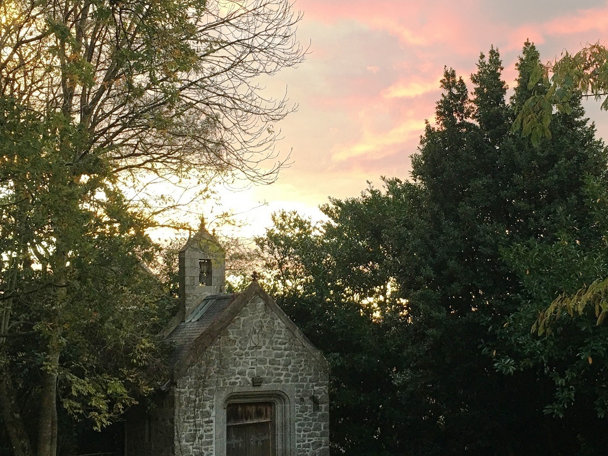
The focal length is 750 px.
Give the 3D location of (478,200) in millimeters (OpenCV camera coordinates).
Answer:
(3614, -570, 15240)

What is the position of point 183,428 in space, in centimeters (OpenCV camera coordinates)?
(-229, 384, 1482)

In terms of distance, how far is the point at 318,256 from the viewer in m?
20.4

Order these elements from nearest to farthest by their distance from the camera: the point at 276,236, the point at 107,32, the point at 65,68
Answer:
the point at 65,68 → the point at 107,32 → the point at 276,236

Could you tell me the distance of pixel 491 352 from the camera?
13348 mm

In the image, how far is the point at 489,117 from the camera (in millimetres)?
15731

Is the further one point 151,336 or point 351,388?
point 351,388

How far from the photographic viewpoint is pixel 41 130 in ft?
30.1

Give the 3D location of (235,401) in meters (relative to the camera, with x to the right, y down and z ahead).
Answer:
(-1.39, 3.57, 15.78)

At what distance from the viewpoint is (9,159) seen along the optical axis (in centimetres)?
935

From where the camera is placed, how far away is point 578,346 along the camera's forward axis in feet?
39.2

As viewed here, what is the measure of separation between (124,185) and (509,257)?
7083mm

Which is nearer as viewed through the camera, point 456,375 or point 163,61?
point 163,61

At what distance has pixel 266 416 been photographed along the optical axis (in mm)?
16361

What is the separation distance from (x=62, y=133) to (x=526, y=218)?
29.9 feet

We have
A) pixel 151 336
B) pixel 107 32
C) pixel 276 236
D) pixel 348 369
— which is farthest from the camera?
pixel 276 236

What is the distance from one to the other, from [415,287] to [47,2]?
9157 mm

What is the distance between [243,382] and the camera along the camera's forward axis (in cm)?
1564

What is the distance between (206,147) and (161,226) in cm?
178

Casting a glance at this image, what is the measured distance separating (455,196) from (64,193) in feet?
29.4

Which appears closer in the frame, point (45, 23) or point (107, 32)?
point (45, 23)

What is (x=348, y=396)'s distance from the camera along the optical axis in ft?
58.4

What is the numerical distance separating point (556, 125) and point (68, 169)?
9737 millimetres
